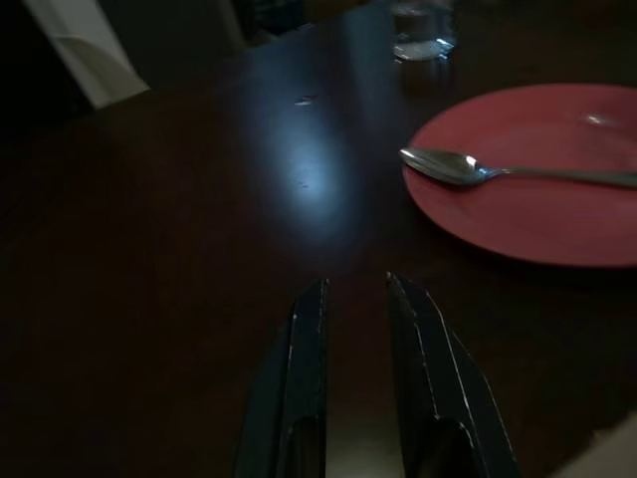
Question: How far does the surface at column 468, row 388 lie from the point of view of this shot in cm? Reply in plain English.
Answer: The camera is separated from the surface at column 468, row 388 by 7.0 centimetres.

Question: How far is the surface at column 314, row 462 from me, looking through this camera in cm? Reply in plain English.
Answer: The z-distance from the camera to the surface at column 314, row 462 is 6.9 centimetres.

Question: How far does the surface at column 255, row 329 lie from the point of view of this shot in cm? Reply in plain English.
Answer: The range from the camera to the surface at column 255, row 329 is 25.4 centimetres.

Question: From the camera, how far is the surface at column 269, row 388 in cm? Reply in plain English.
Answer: Looking through the camera, the surface at column 269, row 388 is about 7.1 centimetres away.

